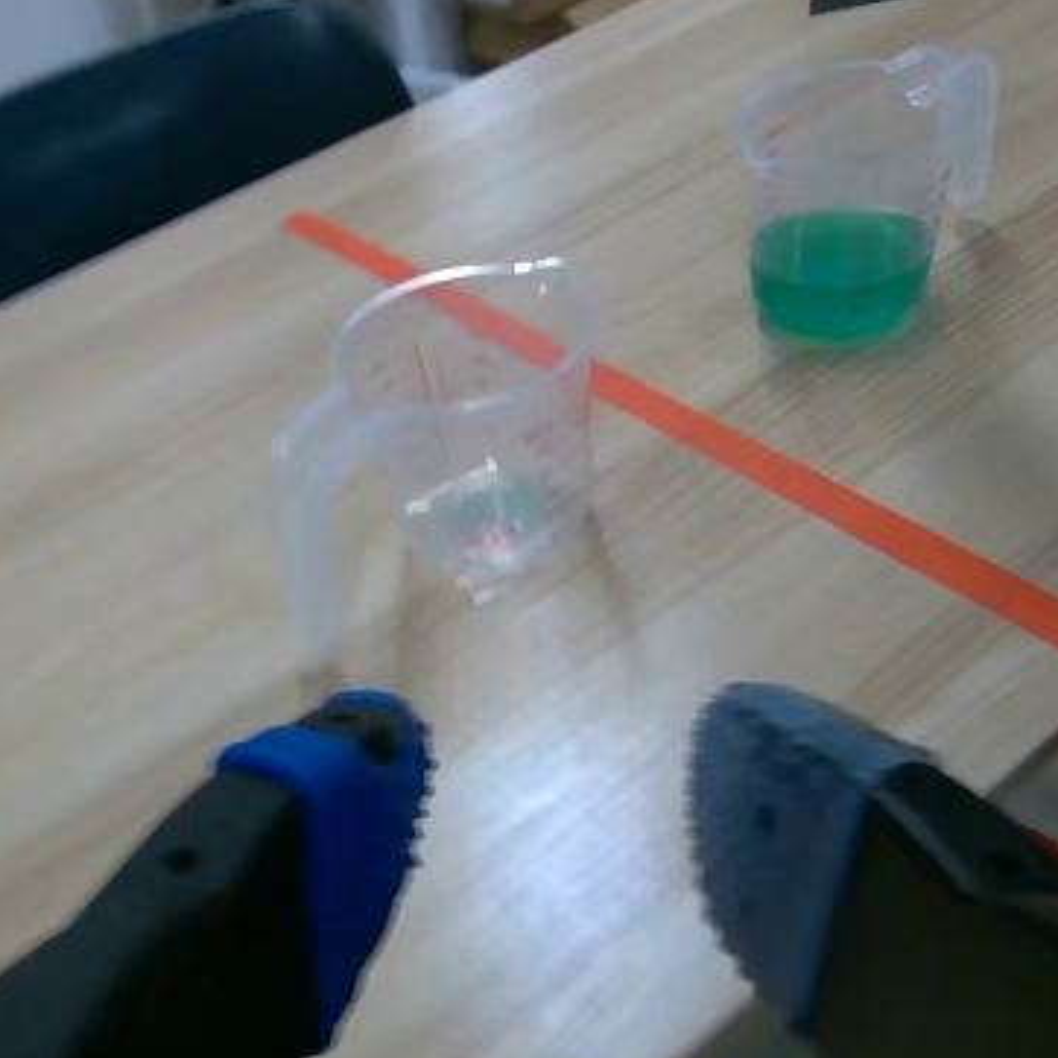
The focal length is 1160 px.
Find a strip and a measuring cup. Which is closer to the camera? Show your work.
Strip: pixel (957, 568), depth ≈ 39.7 cm
Measuring cup: pixel (872, 176), depth ≈ 44.8 cm
Comparison: 39.7 < 44.8
Closer: strip
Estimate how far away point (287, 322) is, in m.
0.597
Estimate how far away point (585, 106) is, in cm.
71.8
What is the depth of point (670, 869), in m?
0.336
